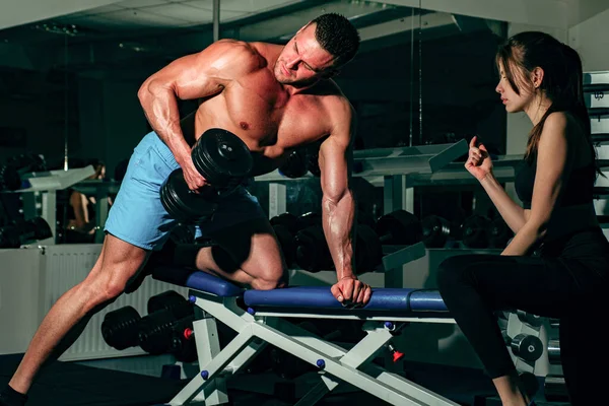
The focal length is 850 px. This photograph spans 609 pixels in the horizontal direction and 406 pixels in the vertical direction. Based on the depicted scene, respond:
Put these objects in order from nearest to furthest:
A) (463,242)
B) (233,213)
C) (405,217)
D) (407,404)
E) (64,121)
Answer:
(407,404)
(233,213)
(405,217)
(463,242)
(64,121)

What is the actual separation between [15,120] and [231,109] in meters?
3.75

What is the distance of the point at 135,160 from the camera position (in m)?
2.80

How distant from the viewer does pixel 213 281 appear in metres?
2.76

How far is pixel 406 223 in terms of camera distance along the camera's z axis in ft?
12.1

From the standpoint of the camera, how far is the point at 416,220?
12.3 feet

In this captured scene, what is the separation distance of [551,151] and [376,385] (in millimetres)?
864

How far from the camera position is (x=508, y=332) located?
266 centimetres

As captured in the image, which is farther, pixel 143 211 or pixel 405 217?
pixel 405 217

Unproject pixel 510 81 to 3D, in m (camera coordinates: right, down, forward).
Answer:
(0.52, -0.31, 2.17)

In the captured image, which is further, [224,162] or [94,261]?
[94,261]

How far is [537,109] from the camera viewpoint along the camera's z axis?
7.07ft

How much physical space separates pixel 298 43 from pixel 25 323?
277 cm

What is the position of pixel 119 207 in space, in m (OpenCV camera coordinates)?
(-0.60, 0.01, 2.76)

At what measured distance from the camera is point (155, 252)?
302cm

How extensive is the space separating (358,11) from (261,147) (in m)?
2.65

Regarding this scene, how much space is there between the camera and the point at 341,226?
107 inches

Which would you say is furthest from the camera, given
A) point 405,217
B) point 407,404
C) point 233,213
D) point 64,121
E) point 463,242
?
point 64,121

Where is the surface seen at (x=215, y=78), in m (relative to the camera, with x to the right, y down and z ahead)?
(-0.29, -0.40, 2.74)

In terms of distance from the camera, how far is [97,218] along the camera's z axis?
18.7 ft

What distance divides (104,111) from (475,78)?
2480 millimetres

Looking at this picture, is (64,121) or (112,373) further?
(64,121)

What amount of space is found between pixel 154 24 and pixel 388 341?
389 centimetres
